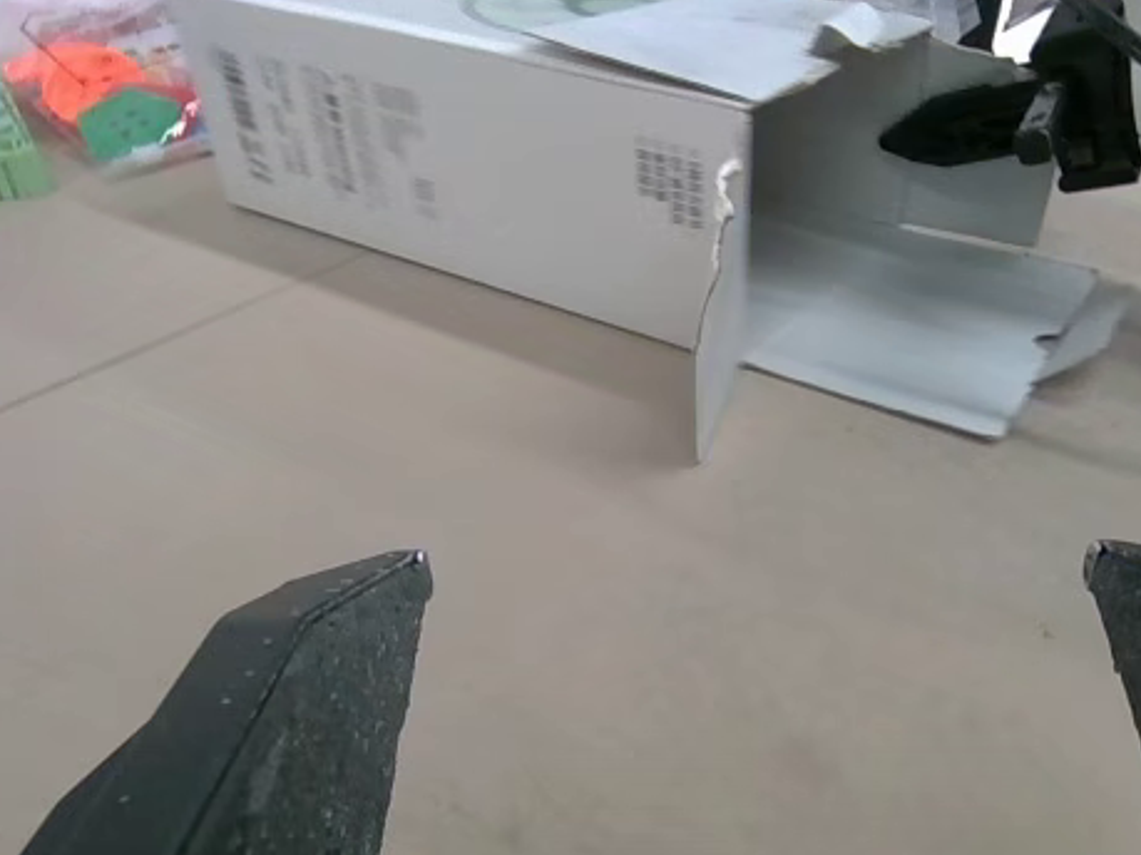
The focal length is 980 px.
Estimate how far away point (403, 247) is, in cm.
36.6
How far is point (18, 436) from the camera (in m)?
0.265
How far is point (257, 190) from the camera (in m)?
0.389
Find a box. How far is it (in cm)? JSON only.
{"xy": [632, 147], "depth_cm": 29.2}
